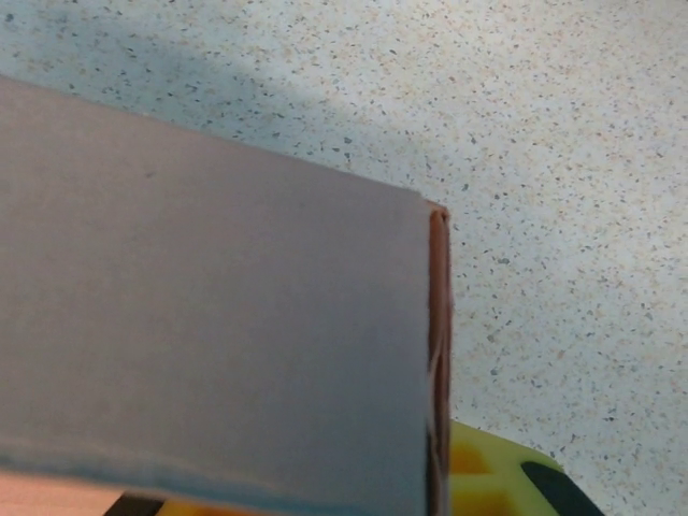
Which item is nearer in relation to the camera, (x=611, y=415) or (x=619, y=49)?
(x=611, y=415)

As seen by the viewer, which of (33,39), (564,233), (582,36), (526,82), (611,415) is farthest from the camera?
(582,36)

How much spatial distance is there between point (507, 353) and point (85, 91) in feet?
0.810

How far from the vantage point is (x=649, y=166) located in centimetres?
28.3

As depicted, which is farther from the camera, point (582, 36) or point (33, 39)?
point (582, 36)

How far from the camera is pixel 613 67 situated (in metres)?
0.298

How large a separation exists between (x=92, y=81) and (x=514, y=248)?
234mm

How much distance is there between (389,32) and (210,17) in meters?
0.104

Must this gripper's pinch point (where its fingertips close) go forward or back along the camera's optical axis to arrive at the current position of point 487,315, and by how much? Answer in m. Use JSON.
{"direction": "forward", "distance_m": 0.131}

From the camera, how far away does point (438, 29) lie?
26.4 cm

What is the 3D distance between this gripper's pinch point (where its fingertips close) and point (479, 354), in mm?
142

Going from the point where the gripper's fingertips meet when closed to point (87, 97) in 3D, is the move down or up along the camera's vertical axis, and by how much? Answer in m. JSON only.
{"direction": "up", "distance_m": 0.113}

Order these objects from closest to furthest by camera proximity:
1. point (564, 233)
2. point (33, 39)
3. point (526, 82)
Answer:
point (33, 39), point (564, 233), point (526, 82)

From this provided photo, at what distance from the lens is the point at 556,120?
27.1cm

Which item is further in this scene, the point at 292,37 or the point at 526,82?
the point at 526,82

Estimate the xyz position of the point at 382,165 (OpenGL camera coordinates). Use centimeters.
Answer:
(2.0, 5.3, -23.0)

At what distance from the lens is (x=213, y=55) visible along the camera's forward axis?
0.721 feet

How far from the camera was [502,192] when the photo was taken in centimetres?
24.6

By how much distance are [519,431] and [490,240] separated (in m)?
0.101

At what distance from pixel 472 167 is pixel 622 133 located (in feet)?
0.413

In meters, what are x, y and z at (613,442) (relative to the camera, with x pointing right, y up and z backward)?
(0.144, -0.097, -0.224)

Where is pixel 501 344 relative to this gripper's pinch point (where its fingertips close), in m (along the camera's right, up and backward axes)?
(0.081, -0.009, -0.128)

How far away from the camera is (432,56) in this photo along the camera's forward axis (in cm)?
25.8

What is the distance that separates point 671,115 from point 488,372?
0.245 m

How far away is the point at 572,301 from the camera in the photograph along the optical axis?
0.240 m

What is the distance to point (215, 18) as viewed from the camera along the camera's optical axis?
0.225 meters

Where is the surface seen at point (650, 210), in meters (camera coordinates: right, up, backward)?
(0.200, 0.034, -0.273)
